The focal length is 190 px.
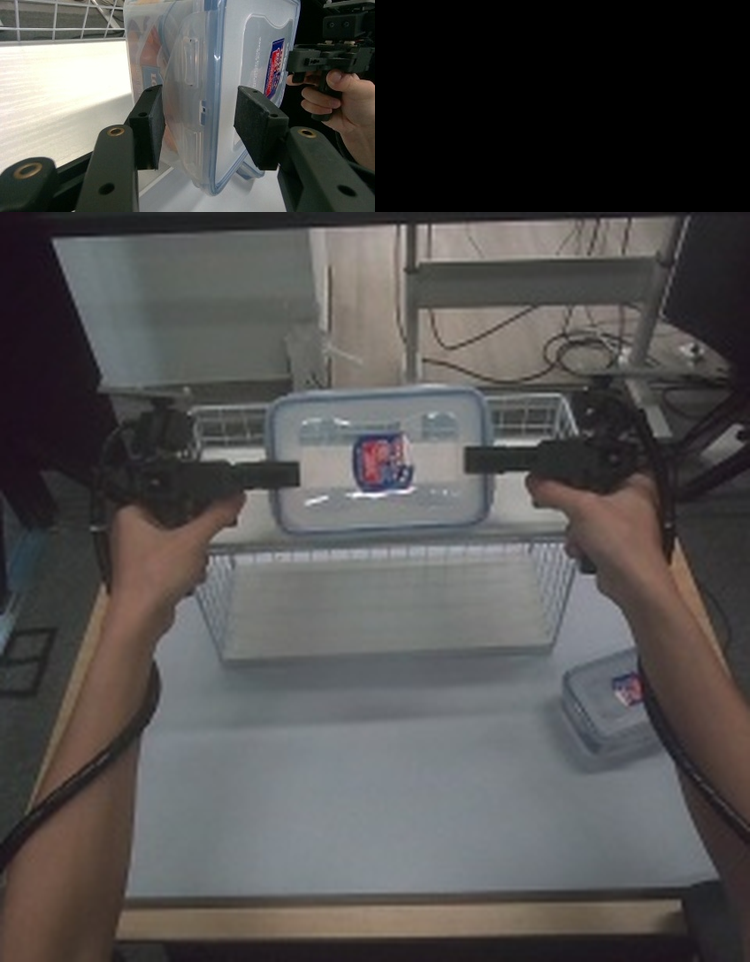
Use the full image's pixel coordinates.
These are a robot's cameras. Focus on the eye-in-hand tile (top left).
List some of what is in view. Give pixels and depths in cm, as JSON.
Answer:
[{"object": "clasp", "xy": [192, 66], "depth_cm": 10.7}]

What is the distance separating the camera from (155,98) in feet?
0.328

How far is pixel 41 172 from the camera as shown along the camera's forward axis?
0.057 meters

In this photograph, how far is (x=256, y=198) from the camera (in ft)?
1.512

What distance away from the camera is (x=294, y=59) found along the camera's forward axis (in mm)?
211

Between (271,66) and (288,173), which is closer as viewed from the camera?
(288,173)

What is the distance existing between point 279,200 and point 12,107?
60.7 centimetres

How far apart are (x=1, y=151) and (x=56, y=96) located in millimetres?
122

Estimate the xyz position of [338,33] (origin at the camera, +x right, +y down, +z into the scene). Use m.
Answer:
(0.203, -0.099, 0.257)

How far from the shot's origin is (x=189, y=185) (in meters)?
0.387

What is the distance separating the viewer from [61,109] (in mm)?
342

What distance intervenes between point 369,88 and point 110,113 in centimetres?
40.7

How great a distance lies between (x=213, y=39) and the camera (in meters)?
0.098

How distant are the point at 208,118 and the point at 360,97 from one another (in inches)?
9.28

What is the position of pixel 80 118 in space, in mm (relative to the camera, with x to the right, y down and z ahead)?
(-194, 21, 348)

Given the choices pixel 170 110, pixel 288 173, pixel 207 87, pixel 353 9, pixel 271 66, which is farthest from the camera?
pixel 353 9

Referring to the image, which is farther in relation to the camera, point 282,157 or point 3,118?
point 3,118

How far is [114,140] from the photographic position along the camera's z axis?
0.071 m
